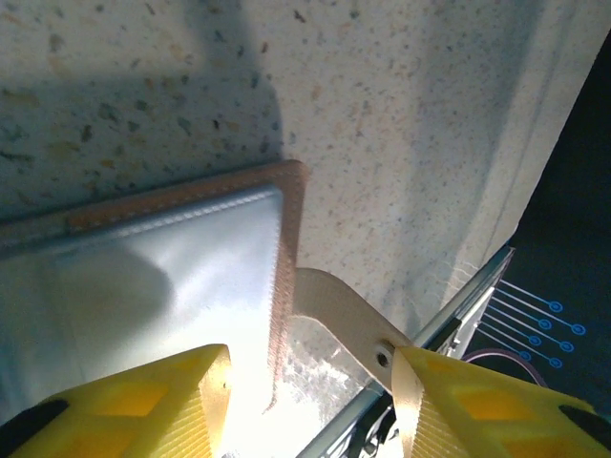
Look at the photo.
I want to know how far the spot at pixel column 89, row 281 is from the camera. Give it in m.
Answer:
0.067m
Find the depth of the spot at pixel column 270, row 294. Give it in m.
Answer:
0.110m
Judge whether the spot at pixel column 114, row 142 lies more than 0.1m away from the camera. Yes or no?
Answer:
No
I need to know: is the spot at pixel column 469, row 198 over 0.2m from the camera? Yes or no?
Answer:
Yes
